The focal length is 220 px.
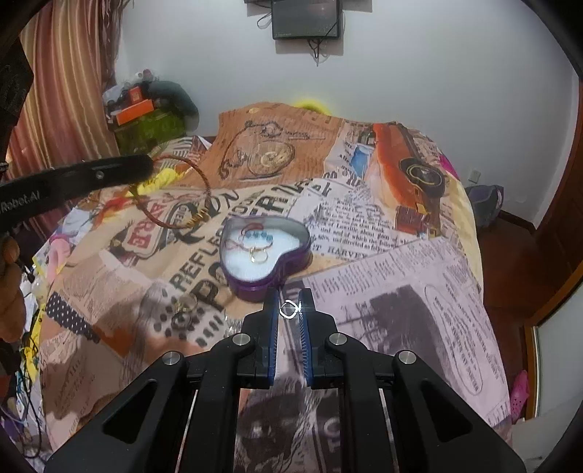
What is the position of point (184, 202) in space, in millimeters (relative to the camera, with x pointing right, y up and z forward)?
(-170, 66, 355)

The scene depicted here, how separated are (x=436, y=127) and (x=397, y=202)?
3.553ft

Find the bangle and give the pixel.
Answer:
(175, 222)

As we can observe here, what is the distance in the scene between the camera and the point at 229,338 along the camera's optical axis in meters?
0.077

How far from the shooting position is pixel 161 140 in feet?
4.521

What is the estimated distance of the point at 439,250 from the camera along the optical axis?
0.252m

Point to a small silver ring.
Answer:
(289,310)

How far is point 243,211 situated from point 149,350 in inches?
8.57

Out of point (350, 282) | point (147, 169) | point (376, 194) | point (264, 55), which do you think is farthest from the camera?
point (264, 55)

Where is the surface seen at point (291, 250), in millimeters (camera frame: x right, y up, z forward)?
(8, -10, 225)

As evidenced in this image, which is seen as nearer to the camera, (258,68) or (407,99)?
(407,99)

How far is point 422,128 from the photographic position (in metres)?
1.091

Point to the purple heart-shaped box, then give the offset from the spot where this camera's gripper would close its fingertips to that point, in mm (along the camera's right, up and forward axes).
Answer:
(266,251), offset (-20, 25, 113)

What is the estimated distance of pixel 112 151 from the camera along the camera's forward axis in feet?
4.414

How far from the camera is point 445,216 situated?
0.446 metres

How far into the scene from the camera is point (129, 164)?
106mm

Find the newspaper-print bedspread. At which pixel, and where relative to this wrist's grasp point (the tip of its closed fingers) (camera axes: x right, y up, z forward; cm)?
[382, 291], offset (10.1, -1.6, 8.5)

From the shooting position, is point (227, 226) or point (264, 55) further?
point (264, 55)

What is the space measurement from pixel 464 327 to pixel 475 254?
33.5cm

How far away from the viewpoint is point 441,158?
0.552m

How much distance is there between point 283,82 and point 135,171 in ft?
4.773
